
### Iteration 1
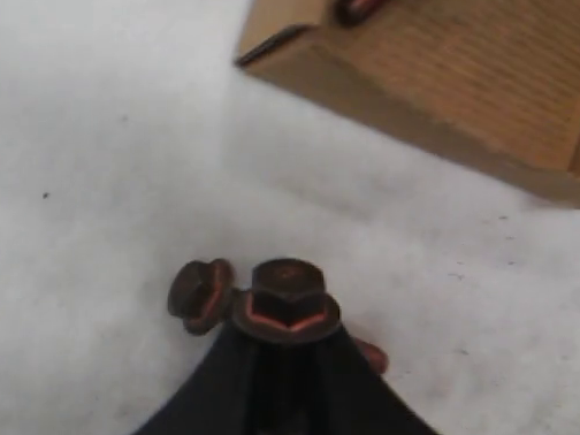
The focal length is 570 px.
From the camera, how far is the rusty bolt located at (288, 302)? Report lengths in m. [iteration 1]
~0.101 m.
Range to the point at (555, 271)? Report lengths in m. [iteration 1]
~0.216 m.

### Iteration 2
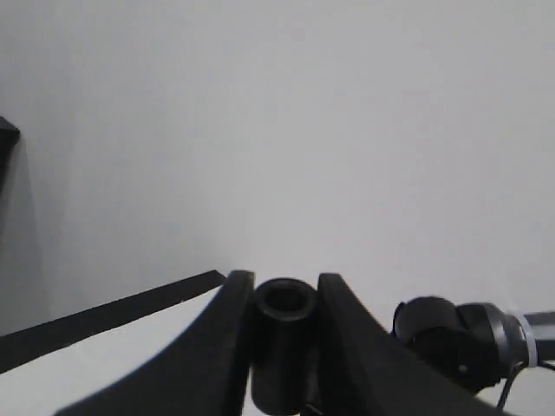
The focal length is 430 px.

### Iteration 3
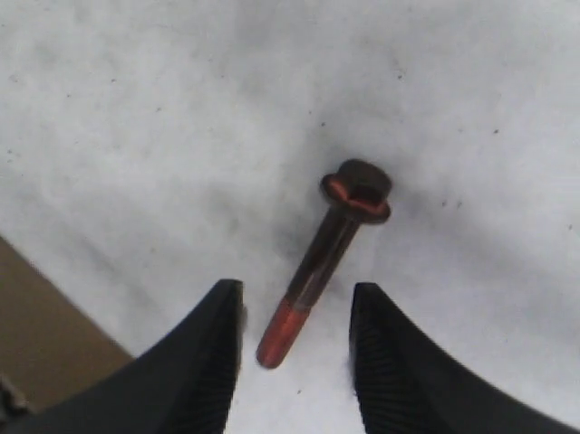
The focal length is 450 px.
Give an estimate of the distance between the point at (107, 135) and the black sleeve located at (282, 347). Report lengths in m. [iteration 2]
~1.084 m.
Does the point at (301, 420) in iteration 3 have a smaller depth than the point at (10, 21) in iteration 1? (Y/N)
N.
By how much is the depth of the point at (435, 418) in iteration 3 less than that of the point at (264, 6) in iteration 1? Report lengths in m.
0.084 m.
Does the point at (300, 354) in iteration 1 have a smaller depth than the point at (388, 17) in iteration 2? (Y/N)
Y.
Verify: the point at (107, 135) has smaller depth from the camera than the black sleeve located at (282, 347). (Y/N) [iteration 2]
N.
